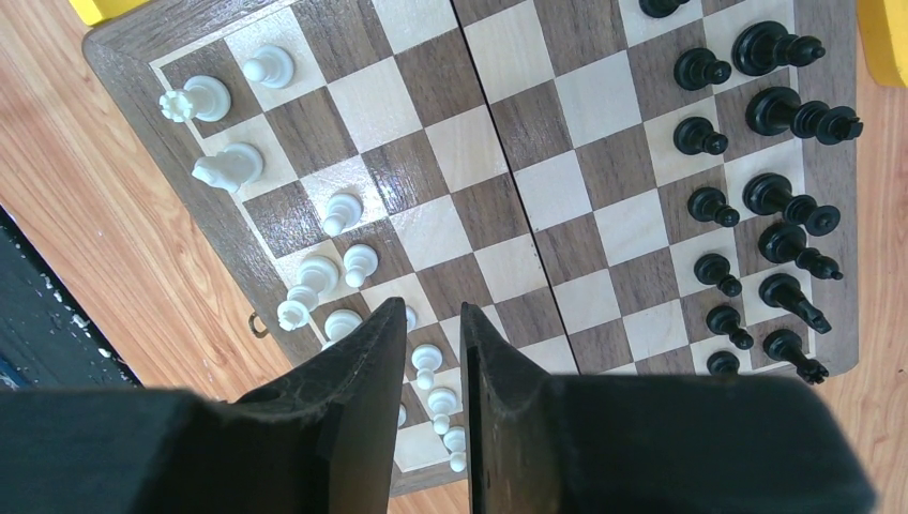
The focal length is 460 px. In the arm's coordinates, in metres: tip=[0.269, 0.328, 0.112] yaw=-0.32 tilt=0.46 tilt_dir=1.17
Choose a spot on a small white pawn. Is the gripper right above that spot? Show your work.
Small white pawn: pixel (345, 206)
Spot straight below the gripper: (432, 232)
Gap right in the picture ≈ -0.038 m
Gap up in the picture ≈ 0.015 m
Picture right, in the arm's axes = (cos(yaw), sin(yaw)) = (cos(-0.32), sin(-0.32)) = (0.949, -0.315)
Picture up, in the arm's axes = (-sin(yaw), cos(yaw)) = (0.315, 0.949)
Move = gap right × picture right + gap up × picture up = -0.038 × (0.949, -0.315) + 0.015 × (0.315, 0.949) = (-0.031, 0.026) m
Target = tip + move = (0.269, 0.328) + (-0.031, 0.026) = (0.238, 0.354) m
Length of the move = √((-0.031)² + 0.026²) = 0.040 m
Lined up (within 0.02 m)? 0.040 ≥ 0.02, so no
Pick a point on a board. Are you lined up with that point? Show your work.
Board: pixel (486, 112)
Spot straight below the gripper: (432, 232)
Gap right in the picture ≈ 0.024 m
Gap up in the picture ≈ 0.053 m
Picture right, in the arm's axes = (cos(yaw), sin(yaw)) = (cos(-0.32), sin(-0.32)) = (0.949, -0.315)
Picture up, in the arm's axes = (-sin(yaw), cos(yaw)) = (0.315, 0.949)
Move = gap right × picture right + gap up × picture up = 0.024 × (0.949, -0.315) + 0.053 × (0.315, 0.949) = (0.039, 0.043) m
Target = tip + move = (0.269, 0.328) + (0.039, 0.043) = (0.308, 0.371) m
Length of the move = √(0.039² + 0.043²) = 0.058 m
Lined up (within 0.02 m)? 0.058 ≥ 0.02, so no
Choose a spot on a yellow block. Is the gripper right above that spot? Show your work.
Yellow block: pixel (880, 61)
Spot straight below the gripper: (432, 232)
Gap right in the picture ≈ 0.197 m
Gap up in the picture ≈ 0.070 m
Picture right, in the arm's axes = (cos(yaw), sin(yaw)) = (cos(-0.32), sin(-0.32)) = (0.949, -0.315)
Picture up, in the arm's axes = (-sin(yaw), cos(yaw)) = (0.315, 0.949)
Move = gap right × picture right + gap up × picture up = 0.197 × (0.949, -0.315) + 0.070 × (0.315, 0.949) = (0.209, 0.004) m
Target = tip + move = (0.269, 0.328) + (0.209, 0.004) = (0.478, 0.332) m
Length of the move = √(0.209² + 0.004²) = 0.209 m
Lined up (within 0.02 m)? 0.209 ≥ 0.02, so no
